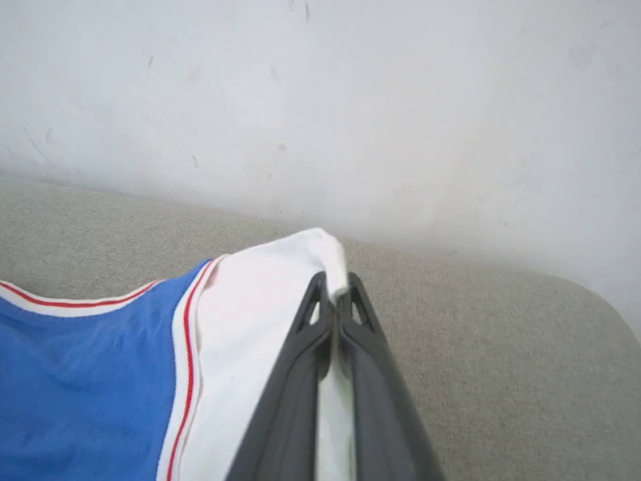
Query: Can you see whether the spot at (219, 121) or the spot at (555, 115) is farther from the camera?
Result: Looks like the spot at (219, 121).
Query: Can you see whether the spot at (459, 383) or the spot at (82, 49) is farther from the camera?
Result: Looks like the spot at (82, 49).
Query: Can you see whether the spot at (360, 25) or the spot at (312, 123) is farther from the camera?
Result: Looks like the spot at (312, 123).
